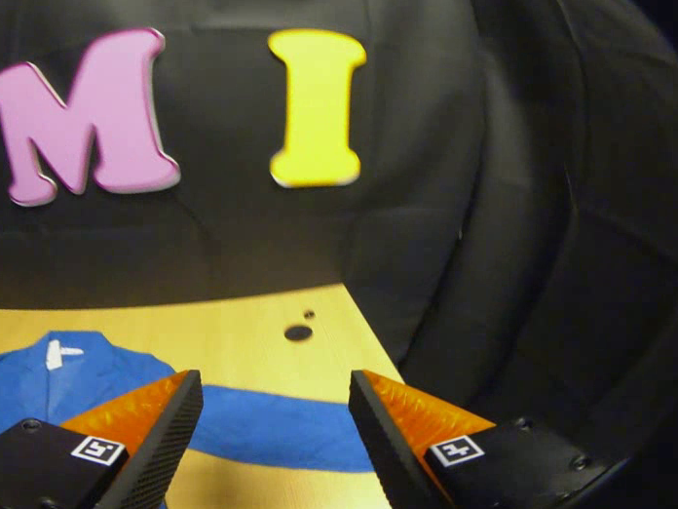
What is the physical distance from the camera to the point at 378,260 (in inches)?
27.57

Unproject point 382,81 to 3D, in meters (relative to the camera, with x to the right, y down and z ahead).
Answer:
(0.093, -0.336, 0.467)

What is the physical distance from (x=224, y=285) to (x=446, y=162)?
0.560 meters

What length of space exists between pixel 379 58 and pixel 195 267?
1.884 ft

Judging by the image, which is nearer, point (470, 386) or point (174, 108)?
point (174, 108)

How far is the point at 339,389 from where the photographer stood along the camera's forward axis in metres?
0.458

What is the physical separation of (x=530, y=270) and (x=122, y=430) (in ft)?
2.389

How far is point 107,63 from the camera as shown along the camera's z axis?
0.925 ft

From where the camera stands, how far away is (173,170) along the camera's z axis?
0.431m

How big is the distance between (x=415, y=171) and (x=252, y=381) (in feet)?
1.731

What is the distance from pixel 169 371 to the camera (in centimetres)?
43.9

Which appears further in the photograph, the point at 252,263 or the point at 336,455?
the point at 252,263

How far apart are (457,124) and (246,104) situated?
1.389ft

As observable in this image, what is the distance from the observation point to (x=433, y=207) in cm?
65.9

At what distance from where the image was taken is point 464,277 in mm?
722

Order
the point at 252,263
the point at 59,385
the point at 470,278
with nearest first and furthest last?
the point at 59,385
the point at 252,263
the point at 470,278

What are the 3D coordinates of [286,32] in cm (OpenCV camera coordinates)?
(-5.6, -38.5, 36.2)

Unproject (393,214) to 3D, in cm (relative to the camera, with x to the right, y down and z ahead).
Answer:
(11.4, -9.3, 63.7)

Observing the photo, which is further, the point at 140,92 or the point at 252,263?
the point at 252,263

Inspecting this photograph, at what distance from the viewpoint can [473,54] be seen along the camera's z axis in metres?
0.493

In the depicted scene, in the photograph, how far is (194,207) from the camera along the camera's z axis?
1.611ft

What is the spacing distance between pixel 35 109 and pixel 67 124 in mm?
79

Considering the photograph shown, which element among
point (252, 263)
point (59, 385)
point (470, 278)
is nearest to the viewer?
point (59, 385)
